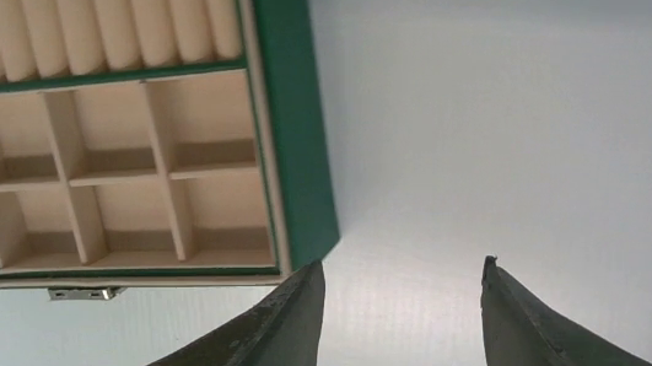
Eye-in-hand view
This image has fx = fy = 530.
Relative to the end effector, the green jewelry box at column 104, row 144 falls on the left.
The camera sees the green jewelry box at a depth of 9.3 inches.
